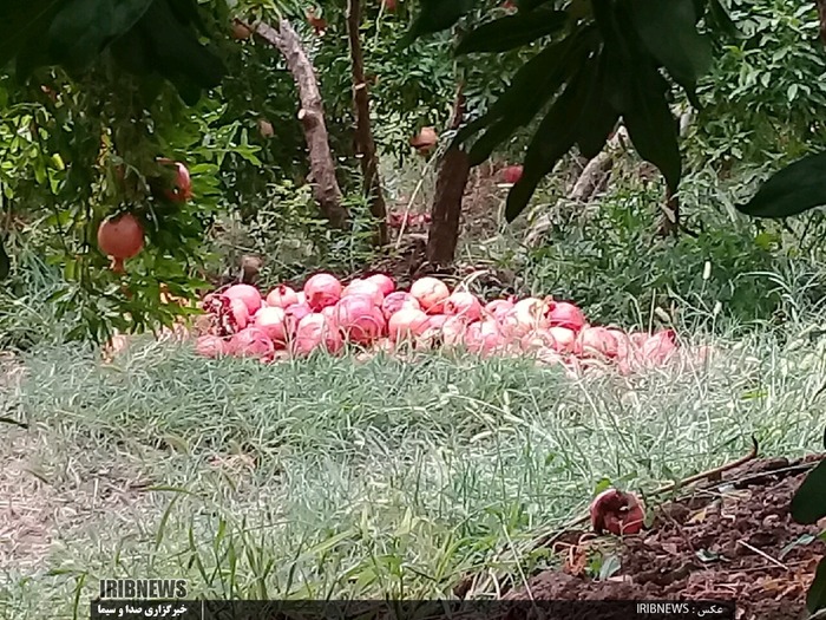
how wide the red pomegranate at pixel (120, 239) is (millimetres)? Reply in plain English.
Edge to edge, the red pomegranate at pixel (120, 239) spans 99 millimetres.
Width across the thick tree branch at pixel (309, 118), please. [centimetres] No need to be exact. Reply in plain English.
Side to side, the width of the thick tree branch at pixel (309, 118) is about 8 centimetres.
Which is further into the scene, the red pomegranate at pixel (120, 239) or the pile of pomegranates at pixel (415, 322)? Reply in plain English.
Out of the red pomegranate at pixel (120, 239) and the pile of pomegranates at pixel (415, 322), the one further from the camera is the pile of pomegranates.
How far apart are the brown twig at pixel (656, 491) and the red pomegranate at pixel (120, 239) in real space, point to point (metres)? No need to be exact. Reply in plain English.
The distance separating the brown twig at pixel (656, 491) and the red pomegranate at pixel (120, 239) is roughly 1.05 metres.
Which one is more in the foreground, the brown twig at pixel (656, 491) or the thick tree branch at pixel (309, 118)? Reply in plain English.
Measured from the camera, the closer of the brown twig at pixel (656, 491) and the thick tree branch at pixel (309, 118) is the brown twig.
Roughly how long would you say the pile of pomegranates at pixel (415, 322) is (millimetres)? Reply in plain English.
Measured end to end, the pile of pomegranates at pixel (415, 322) is approximately 1148 millimetres.
